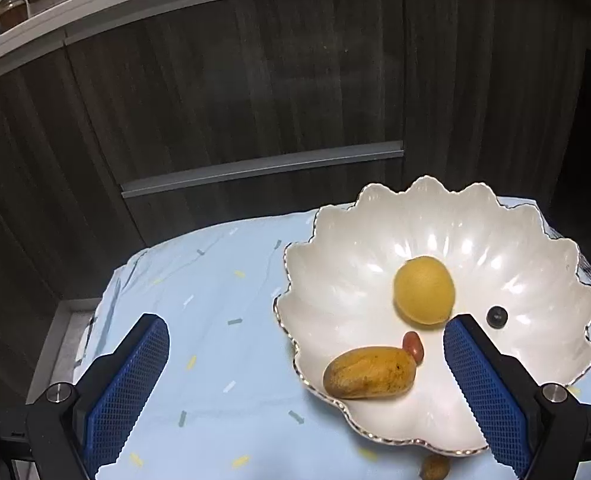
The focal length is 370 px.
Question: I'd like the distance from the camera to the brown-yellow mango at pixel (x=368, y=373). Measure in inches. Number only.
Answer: 9.9

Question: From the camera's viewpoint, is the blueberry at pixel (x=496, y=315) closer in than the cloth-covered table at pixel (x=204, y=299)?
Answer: Yep

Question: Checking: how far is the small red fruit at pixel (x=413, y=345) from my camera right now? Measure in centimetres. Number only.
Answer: 28.9

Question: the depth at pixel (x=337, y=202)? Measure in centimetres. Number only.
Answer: 76.1

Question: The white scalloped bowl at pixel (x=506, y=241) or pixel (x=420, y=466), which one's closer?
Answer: pixel (x=420, y=466)

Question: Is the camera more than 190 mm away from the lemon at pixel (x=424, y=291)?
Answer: Yep

